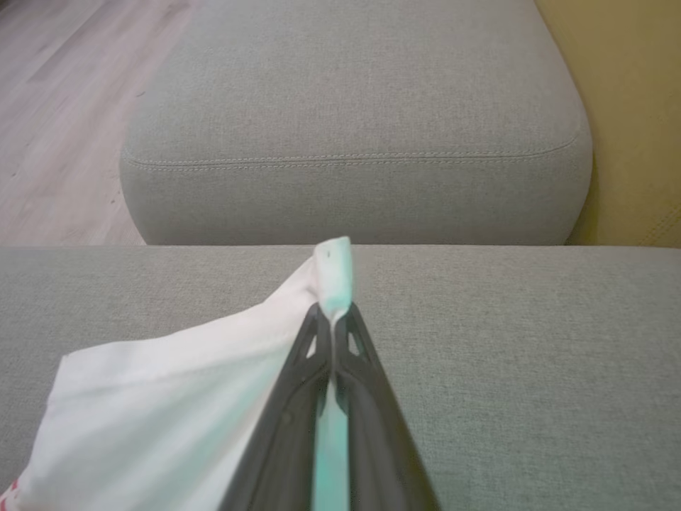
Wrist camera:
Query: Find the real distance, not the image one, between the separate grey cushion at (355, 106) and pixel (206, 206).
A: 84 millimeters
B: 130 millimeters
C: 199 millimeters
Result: C
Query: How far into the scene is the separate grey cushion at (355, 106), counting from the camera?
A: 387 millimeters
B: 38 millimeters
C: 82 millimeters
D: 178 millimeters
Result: A
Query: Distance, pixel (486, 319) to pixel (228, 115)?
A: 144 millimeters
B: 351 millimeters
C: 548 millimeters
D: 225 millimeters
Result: B
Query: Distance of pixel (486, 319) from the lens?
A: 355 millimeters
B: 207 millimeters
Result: B
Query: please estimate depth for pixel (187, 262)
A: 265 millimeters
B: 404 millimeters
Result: A
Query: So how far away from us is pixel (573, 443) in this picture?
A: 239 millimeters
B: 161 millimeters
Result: B
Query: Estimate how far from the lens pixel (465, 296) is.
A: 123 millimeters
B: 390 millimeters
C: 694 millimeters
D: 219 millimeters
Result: D
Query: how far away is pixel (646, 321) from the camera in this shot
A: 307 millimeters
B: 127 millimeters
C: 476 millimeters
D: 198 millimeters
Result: D
